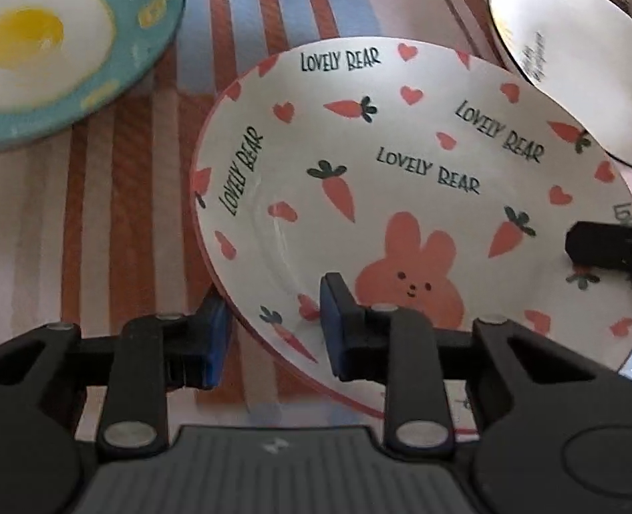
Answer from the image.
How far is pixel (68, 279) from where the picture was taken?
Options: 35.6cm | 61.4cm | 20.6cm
20.6cm
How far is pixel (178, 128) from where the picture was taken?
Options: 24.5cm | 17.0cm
24.5cm
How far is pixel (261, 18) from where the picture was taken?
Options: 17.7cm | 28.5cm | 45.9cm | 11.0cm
28.5cm
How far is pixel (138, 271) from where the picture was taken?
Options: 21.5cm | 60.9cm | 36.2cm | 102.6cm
21.5cm
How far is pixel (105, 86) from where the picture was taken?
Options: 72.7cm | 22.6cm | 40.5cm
22.6cm
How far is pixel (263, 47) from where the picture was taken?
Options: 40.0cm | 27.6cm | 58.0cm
27.6cm
